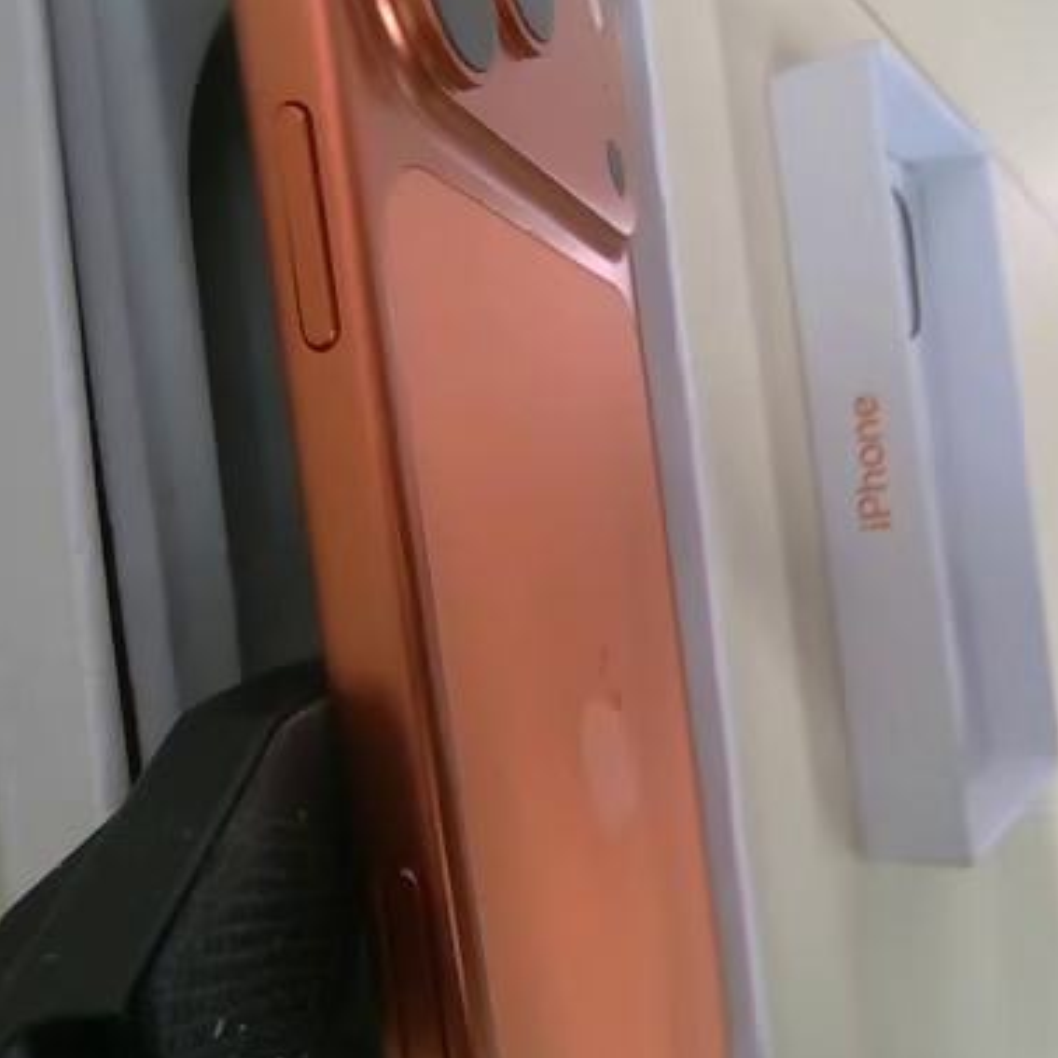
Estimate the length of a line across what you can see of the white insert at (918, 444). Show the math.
True size ≈ 19.0 cm
Edge pixels: (872, 49), (967, 863)
Size in the image = √((967 - 872)² + (863 - 49)²) = 820 px
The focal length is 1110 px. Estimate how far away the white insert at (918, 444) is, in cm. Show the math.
Distance = focal length × true size / size in the image = 1110 × 19.0 / 820 = 25.7 cm
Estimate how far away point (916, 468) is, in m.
0.251
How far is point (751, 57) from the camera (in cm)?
24.8
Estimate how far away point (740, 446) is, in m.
0.225
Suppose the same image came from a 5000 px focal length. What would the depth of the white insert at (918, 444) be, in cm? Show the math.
Distance = focal length × true size / size in the image = 5000 × 19.0 / 820 = 115.9 cm
